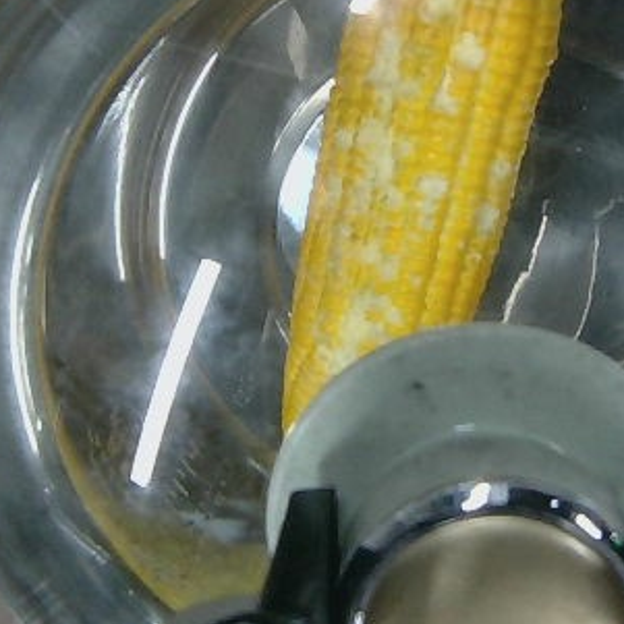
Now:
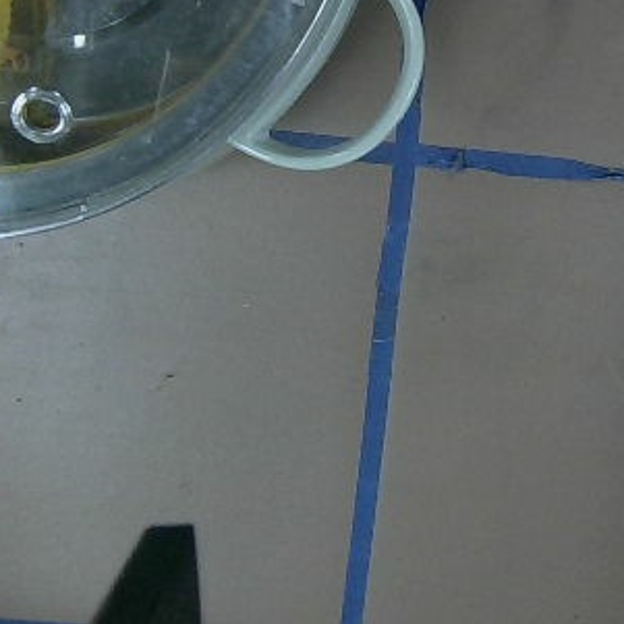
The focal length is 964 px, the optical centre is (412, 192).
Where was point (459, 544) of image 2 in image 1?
out of view
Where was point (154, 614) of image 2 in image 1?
on the gripper
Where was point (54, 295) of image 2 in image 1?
hidden
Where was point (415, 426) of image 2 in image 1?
out of view
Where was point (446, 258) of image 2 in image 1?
out of view
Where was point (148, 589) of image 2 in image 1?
on the gripper
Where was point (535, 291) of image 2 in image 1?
out of view
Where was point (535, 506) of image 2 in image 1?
out of view
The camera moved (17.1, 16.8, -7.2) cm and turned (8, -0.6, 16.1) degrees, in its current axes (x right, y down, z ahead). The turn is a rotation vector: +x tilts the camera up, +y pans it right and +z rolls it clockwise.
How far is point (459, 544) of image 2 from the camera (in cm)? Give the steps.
Match in image 1: out of view, so can't triangulate
Estimated depth ≈ 45.1 cm
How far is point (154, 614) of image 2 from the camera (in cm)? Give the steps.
Match in image 1: it moves with the camera, so can't triangulate
Estimated depth ≈ 12.2 cm
